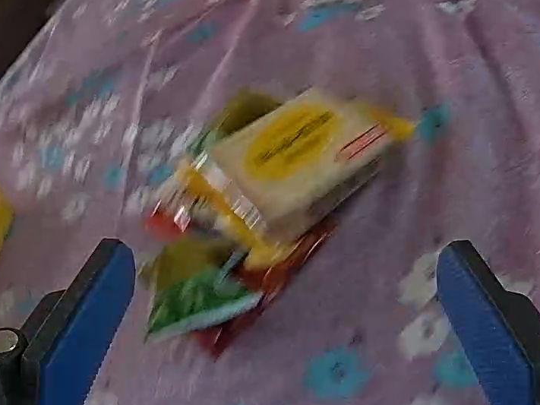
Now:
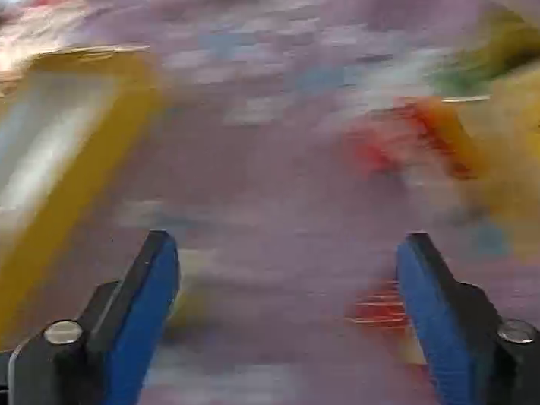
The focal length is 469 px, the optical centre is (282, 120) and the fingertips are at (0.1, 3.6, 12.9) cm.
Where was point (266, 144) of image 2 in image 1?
[77, 236]
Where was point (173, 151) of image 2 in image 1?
[21, 252]
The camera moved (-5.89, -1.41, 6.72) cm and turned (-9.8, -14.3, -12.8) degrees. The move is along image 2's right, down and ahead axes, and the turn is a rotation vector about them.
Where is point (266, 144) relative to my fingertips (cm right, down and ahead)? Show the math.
Match in image 1: (77, 236)
Lens distortion: too large to triangulate
Depth: about 26.2 cm
Right of the camera = (x - centre x) * depth / focal length = (266 - 282) * 26.2 / 469 = -0.9 cm
Down from the camera = (y - centre y) * depth / focal length = (144 - 120) * 26.2 / 469 = 1.3 cm
Offset = (right, down, depth) - fingertips = (-0.9, 1.3, 26.2) - (0.1, 3.6, 12.9) = (-1.0, -2.3, 13.3) cm
Is that point where the fingertips would close? no
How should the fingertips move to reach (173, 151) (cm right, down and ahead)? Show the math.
Match in image 1: (21, 252)
Lens distortion: too large to triangulate
Depth: about 29.7 cm
Right of the camera: about -7.1 cm
Down from the camera: about 2.0 cm
Offset = (right, down, depth) - fingertips = (-7.1, 2.0, 29.7) - (0.1, 3.6, 12.9) = (-7.2, -1.6, 16.8) cm
Is that point where the fingertips would close? no
